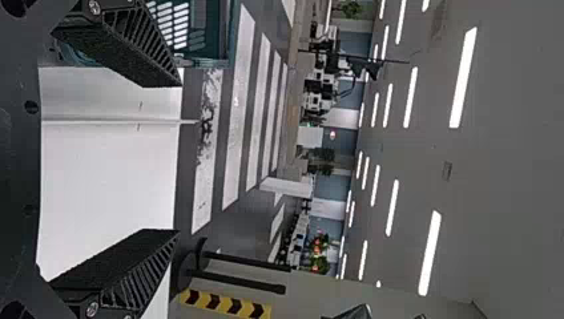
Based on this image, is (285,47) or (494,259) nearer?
(494,259)

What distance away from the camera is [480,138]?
309.4cm

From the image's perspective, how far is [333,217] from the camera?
14434mm

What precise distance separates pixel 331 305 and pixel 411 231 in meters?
2.889

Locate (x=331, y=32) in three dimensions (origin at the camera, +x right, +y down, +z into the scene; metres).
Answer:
(1.512, -3.831, 8.746)

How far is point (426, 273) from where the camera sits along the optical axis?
155.37 inches

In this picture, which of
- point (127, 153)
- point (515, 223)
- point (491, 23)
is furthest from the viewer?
point (491, 23)

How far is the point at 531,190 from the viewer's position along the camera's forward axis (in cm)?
224.6

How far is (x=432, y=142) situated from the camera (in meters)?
4.481

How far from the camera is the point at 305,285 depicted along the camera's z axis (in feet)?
9.252

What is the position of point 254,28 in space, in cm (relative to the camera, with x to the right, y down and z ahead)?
(-33.3, -158.0, 349.7)

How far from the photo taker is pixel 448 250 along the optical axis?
344.5 cm

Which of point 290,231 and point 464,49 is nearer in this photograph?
point 464,49

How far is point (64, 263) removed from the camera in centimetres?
38.6

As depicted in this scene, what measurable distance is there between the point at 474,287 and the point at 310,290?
1.618m

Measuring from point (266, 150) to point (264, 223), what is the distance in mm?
1726

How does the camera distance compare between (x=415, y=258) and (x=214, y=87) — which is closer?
(x=214, y=87)

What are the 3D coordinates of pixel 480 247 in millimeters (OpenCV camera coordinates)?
(1940, 878, 2791)

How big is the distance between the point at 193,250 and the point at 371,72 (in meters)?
5.120

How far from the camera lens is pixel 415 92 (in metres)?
5.786

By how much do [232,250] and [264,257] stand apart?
9.578ft

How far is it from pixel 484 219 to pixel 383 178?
4.831m

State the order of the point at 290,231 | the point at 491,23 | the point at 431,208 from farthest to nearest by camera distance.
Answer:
the point at 290,231 > the point at 431,208 > the point at 491,23
